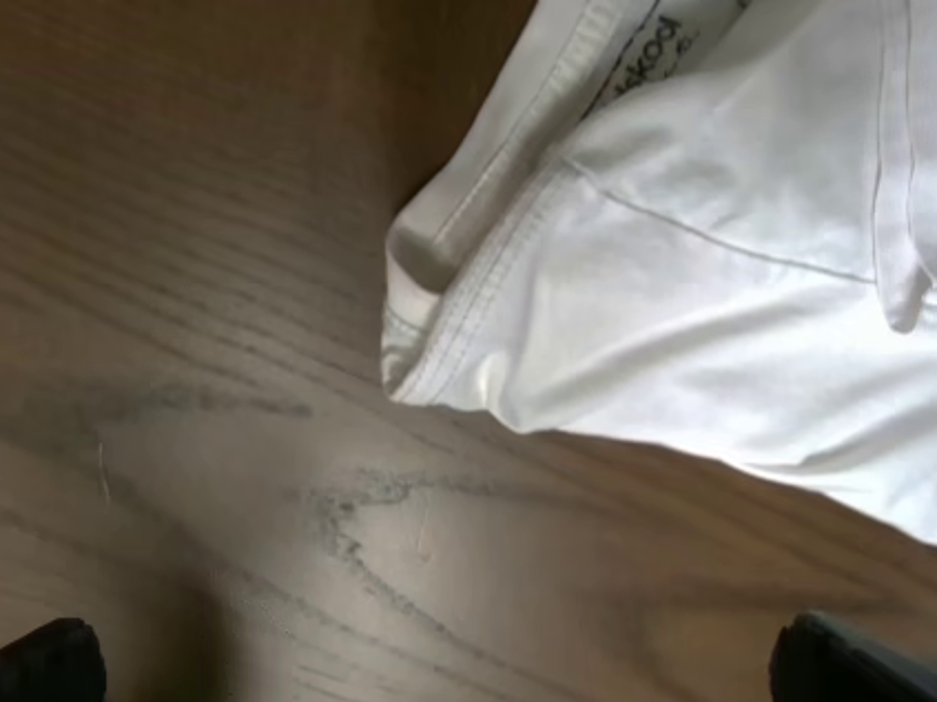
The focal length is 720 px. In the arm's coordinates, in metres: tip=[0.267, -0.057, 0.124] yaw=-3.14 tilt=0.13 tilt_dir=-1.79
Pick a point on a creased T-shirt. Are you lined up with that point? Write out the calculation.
Creased T-shirt: pixel (767, 244)
Where the gripper would land: (426, 386)
Gap right in the image ≈ 0.090 m
Gap up in the image ≈ 0.041 m
Image right, in the arm's axes = (cos(yaw), sin(yaw)) = (cos(-3.14), sin(-3.14)) = (-1.000, -0.002)
Image up, in the arm's axes = (-sin(yaw), cos(yaw)) = (0.002, -1.000)
Move = gap right × image right + gap up × image up = 0.090 × (-1.000, -0.002) + 0.041 × (0.002, -1.000) = (-0.090, -0.041) m
Goal = tip + move = (0.267, -0.057) + (-0.090, -0.041) = (0.177, -0.098) m
Length of the move = √((-0.090)² + (-0.041)²) = 0.099 m
Lined up (within 0.02 m)? 0.099 ≥ 0.02, so no
